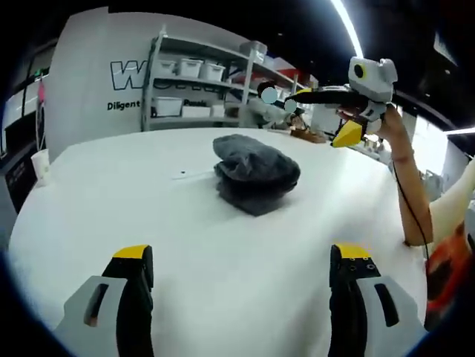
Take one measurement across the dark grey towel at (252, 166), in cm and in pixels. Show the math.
Actual size ≈ 11.3 cm
Edges: (234, 204), (263, 144)
Apparent size = √((263 - 234)² + (204 - 144)²) = 67 px
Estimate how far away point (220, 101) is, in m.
2.438
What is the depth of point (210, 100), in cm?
263.5
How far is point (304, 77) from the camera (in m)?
4.032
